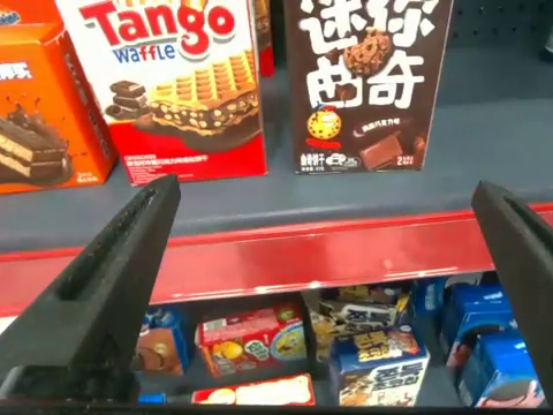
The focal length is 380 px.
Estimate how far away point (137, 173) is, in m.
0.245
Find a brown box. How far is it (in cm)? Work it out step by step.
Location: (366, 52)
Edges: (290, 87), (437, 87)
Size in pixels = 437 - 290 = 147 px
Real size: about 8.5 cm
Distance from the camera = focal length * real size / size in pixels = 380 * 8.5 / 147 = 22.0 cm
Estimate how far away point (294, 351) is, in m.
0.559
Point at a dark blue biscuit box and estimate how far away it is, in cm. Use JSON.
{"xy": [379, 357], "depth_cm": 41.5}
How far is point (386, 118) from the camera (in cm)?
23.0
